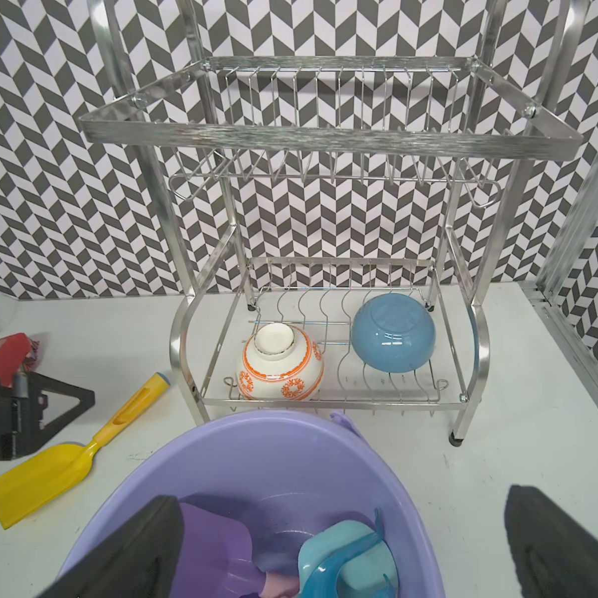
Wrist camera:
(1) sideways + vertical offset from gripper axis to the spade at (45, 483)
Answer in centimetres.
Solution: left by 32.0 / down by 24.1
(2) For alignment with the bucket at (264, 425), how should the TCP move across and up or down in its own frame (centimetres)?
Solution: left by 4.7 / down by 9.5
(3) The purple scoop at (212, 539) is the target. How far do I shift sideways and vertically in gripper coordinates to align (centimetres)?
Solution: left by 8.7 / down by 16.9
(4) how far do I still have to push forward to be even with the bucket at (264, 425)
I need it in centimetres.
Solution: 12.7
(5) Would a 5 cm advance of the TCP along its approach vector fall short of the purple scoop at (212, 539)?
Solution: yes
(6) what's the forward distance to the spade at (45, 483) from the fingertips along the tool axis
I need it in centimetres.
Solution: 19.3
